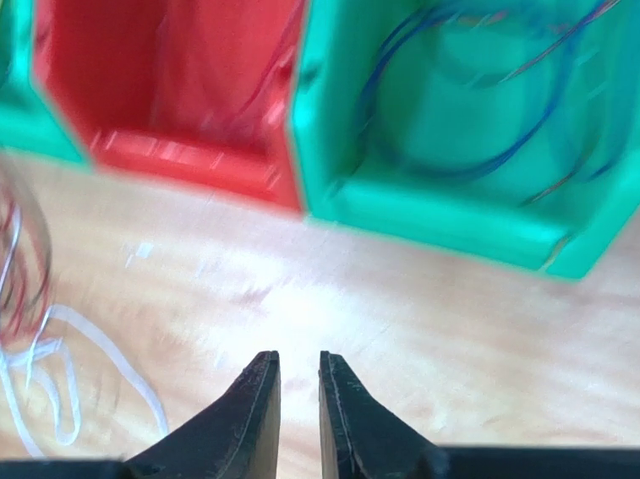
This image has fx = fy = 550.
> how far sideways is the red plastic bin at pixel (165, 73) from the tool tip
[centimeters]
left: 7.3
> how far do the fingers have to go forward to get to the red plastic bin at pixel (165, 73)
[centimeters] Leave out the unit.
20.2
